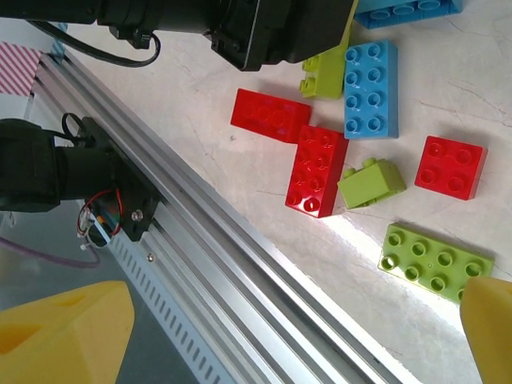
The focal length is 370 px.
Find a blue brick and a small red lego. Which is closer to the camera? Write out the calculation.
Blue brick: pixel (372, 63), depth ≈ 24.6 cm
Small red lego: pixel (451, 165), depth ≈ 21.4 cm
Comparison: 21.4 < 24.6
Closer to the camera: small red lego
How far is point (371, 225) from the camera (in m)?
0.261
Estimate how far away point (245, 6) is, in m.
0.173
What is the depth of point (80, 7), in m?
0.145
